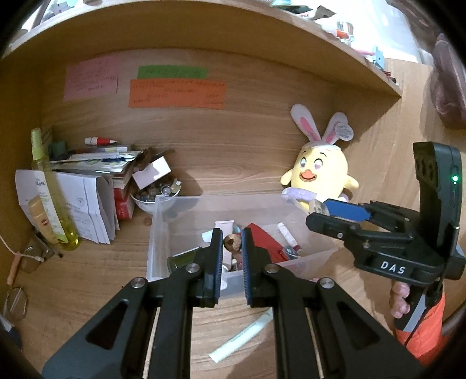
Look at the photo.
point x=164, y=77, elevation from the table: 27.5 cm
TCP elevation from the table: 14.6 cm
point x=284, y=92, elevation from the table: 27.5 cm
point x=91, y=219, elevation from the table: 5.9 cm
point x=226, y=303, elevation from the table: 0.0 cm
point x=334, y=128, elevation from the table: 21.6 cm
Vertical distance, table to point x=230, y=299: 0.0 cm
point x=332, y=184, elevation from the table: 10.1 cm
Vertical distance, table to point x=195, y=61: 31.3 cm
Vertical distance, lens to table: 24.0 cm
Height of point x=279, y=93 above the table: 26.7 cm
